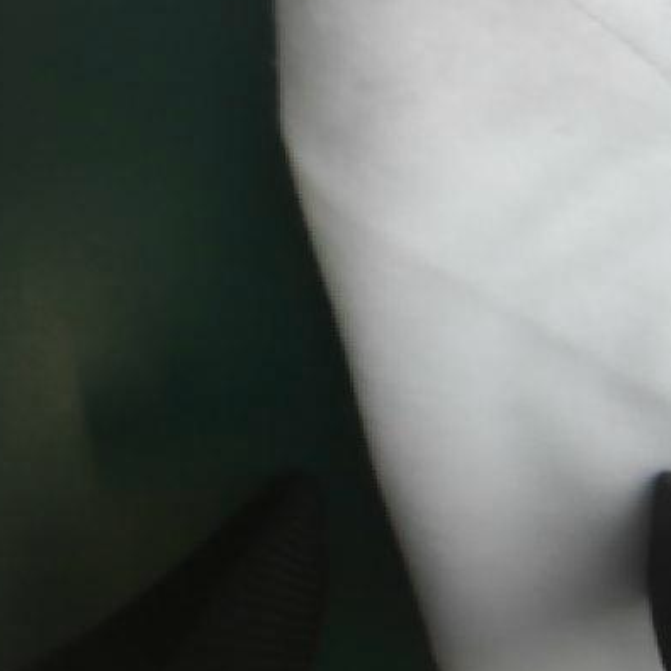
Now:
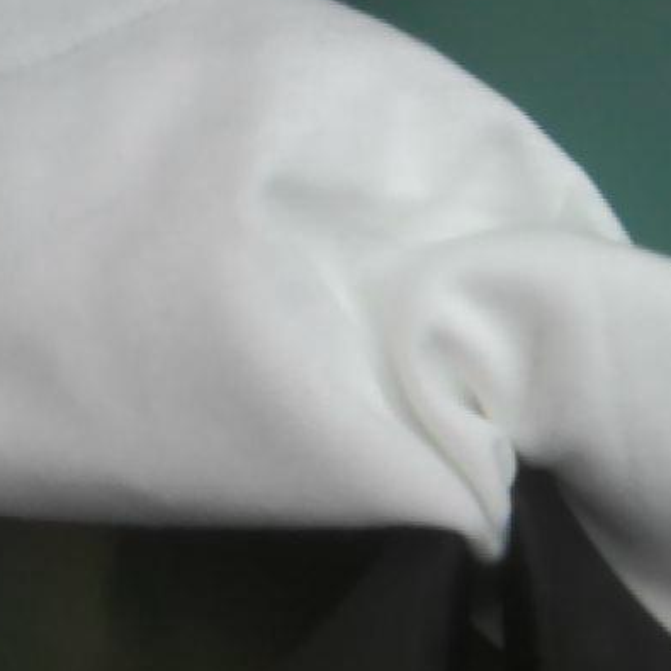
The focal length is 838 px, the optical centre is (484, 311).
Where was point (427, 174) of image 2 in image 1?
out of view
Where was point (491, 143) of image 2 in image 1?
out of view
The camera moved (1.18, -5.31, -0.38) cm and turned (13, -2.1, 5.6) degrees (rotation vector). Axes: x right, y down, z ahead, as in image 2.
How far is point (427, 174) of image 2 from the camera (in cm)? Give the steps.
In image 1: out of view, so can't triangulate
Estimated depth: about 11.9 cm
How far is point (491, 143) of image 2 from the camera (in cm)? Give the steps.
In image 1: out of view, so can't triangulate
Estimated depth: about 12.0 cm
